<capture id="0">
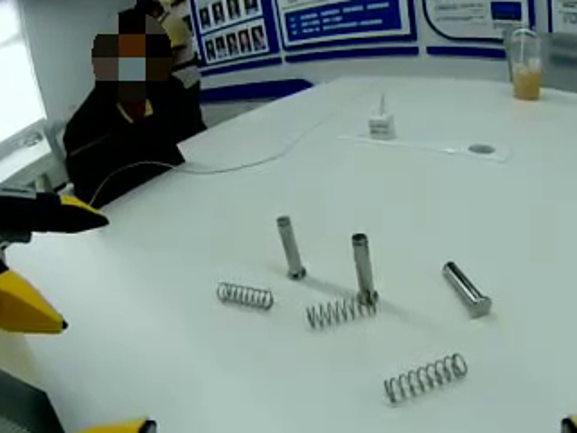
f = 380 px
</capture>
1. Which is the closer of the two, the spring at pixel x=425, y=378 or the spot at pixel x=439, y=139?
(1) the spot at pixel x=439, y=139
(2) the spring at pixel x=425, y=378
(2) the spring at pixel x=425, y=378
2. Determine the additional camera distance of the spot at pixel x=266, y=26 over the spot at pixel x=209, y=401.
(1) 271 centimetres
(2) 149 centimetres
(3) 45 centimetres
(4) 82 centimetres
(1) 271 centimetres
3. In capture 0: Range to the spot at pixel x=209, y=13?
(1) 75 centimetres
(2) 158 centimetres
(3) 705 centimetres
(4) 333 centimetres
(4) 333 centimetres
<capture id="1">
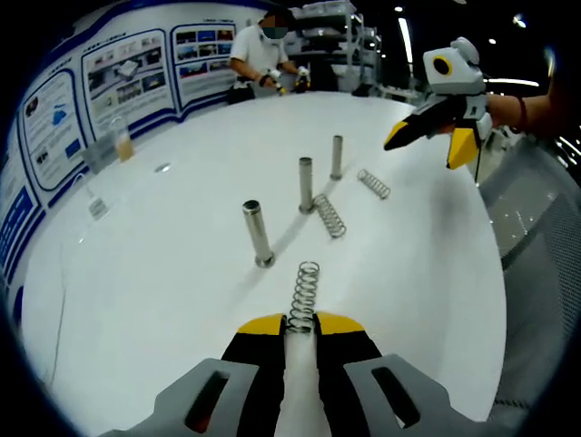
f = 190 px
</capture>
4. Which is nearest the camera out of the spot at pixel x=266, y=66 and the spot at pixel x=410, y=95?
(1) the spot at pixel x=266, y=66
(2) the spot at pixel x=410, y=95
(1) the spot at pixel x=266, y=66
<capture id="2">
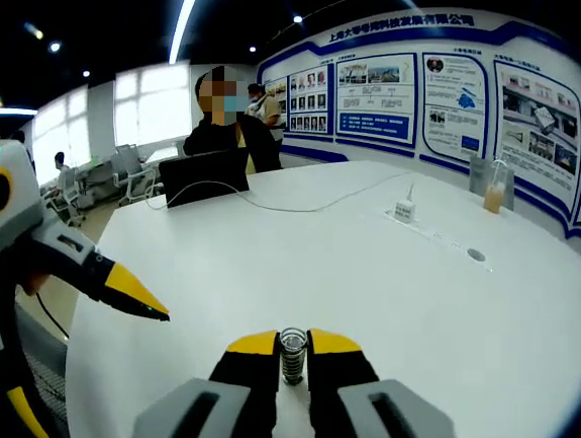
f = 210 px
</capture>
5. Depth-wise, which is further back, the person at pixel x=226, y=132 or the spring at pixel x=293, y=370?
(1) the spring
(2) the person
(2) the person
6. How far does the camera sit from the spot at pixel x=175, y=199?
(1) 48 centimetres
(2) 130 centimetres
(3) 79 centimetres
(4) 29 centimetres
(1) 48 centimetres
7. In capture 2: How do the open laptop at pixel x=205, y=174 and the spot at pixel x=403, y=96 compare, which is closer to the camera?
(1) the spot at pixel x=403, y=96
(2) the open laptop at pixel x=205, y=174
(2) the open laptop at pixel x=205, y=174
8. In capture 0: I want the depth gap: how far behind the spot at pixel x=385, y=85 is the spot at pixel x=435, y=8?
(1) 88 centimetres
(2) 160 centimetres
(1) 88 centimetres
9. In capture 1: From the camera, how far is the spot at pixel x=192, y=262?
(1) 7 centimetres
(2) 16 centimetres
(2) 16 centimetres
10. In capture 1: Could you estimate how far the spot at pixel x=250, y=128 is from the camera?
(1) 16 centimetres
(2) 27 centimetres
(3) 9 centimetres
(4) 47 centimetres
(4) 47 centimetres
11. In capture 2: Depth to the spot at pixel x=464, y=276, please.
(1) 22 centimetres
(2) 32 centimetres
(1) 22 centimetres
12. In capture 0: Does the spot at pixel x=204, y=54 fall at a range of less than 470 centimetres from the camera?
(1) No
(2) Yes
(2) Yes
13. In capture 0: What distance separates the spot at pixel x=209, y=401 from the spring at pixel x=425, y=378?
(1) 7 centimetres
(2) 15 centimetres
(2) 15 centimetres
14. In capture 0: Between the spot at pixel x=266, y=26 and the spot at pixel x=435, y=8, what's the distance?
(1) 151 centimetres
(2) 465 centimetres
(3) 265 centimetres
(1) 151 centimetres
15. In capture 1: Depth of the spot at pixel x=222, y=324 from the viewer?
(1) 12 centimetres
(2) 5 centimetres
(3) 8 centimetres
(1) 12 centimetres
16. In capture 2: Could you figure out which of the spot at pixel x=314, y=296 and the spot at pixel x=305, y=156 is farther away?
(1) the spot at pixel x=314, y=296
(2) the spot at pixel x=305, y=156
(2) the spot at pixel x=305, y=156
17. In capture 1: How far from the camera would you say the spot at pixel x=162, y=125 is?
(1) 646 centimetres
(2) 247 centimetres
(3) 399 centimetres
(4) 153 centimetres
(4) 153 centimetres
